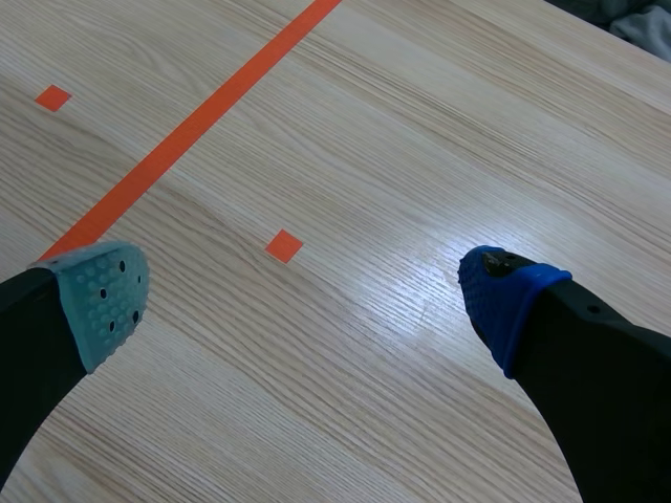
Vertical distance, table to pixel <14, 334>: 187 millimetres
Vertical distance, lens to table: 272 millimetres
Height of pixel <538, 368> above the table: 187 millimetres
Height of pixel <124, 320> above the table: 159 millimetres
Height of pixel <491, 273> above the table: 183 millimetres
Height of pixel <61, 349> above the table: 174 millimetres
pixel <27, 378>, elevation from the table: 180 millimetres
